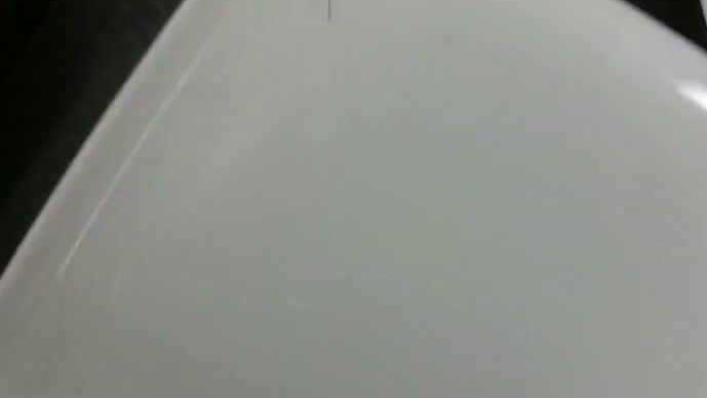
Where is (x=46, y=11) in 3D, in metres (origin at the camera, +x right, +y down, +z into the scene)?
(-0.096, -0.059, 0.303)

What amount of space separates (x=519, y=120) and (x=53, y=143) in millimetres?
149

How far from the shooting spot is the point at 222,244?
0.972 ft

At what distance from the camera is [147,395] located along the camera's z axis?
29.0 centimetres

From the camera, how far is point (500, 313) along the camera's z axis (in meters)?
0.299

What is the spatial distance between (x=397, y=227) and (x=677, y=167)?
0.096 meters

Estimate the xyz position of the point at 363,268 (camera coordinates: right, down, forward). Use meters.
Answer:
(0.003, 0.022, 0.298)

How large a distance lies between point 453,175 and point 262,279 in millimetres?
70

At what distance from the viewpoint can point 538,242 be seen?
0.302 m

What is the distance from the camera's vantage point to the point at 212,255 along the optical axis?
29.6 centimetres

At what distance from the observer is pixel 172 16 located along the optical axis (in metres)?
0.305

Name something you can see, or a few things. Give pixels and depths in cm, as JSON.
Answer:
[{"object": "plate", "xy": [395, 275], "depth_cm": 29.8}]

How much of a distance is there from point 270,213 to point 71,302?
6.7cm

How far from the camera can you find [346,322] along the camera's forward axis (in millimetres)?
296

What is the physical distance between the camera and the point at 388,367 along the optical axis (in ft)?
0.969
